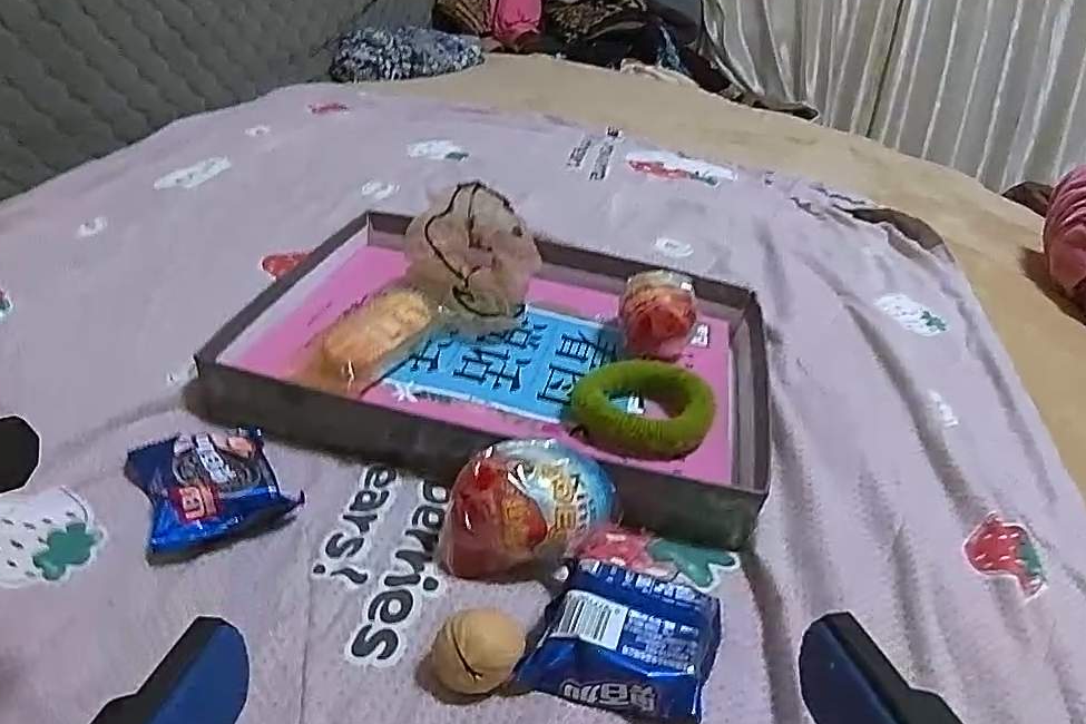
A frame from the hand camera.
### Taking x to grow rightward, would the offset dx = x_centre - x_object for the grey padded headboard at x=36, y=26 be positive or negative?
positive

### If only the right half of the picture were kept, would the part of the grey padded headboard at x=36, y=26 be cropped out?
yes

